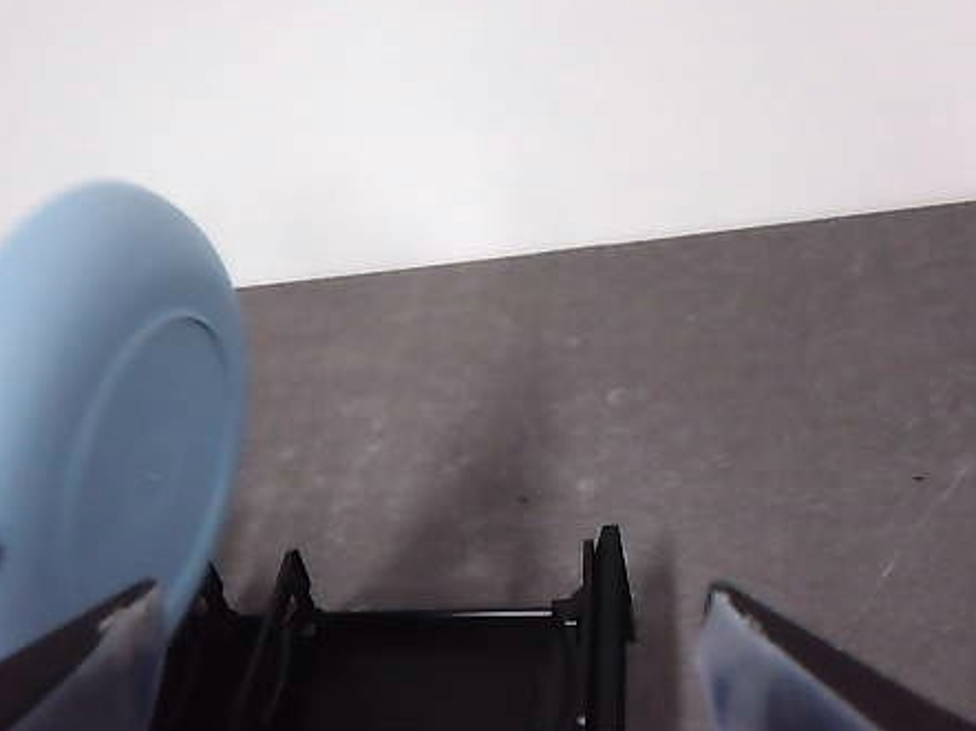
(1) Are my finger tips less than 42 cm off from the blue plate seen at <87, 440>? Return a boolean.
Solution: True
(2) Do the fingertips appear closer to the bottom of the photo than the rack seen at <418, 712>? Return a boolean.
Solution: False.
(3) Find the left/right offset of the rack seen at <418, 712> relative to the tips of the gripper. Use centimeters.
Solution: Left: 0.8 cm.
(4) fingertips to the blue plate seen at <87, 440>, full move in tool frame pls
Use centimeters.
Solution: Left: 10.8 cm, down: 4.7 cm and forward: 17.1 cm.
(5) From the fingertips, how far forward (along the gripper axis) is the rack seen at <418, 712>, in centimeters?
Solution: Approx. 31.0 cm.
